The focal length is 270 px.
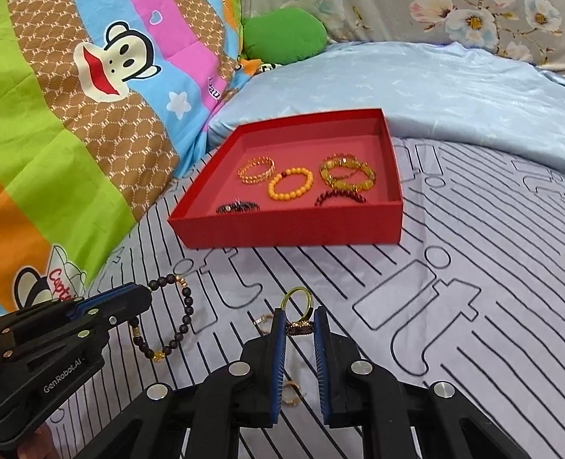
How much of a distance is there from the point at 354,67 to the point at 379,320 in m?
0.714

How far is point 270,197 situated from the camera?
0.340 m

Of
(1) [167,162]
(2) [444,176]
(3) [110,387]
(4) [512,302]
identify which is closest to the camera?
(4) [512,302]

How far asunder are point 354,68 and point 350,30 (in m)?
0.477

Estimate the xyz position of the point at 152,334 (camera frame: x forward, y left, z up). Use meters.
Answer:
(0.236, 0.134, -0.103)

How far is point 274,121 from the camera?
16.61 inches

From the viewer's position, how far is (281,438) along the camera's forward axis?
14.5 centimetres

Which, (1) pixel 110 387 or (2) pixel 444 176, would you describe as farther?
(2) pixel 444 176

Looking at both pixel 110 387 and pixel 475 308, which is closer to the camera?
pixel 475 308

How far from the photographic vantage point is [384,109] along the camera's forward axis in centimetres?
39.2

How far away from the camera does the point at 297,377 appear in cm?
17.5

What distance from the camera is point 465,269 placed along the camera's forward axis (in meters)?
0.194

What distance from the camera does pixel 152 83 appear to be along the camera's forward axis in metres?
0.428

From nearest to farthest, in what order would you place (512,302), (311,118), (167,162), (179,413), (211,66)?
(179,413)
(512,302)
(311,118)
(167,162)
(211,66)

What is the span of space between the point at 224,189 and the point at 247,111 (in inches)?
9.02

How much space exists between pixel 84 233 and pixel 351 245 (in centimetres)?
39.1

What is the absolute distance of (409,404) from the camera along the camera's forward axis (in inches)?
2.26

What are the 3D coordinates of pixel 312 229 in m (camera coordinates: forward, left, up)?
(0.244, -0.027, 0.000)

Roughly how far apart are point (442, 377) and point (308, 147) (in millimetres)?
365

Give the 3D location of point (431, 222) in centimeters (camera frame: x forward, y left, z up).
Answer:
(24.2, -15.0, 1.0)

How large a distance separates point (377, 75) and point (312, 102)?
9.44 inches

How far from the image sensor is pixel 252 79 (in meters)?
0.769
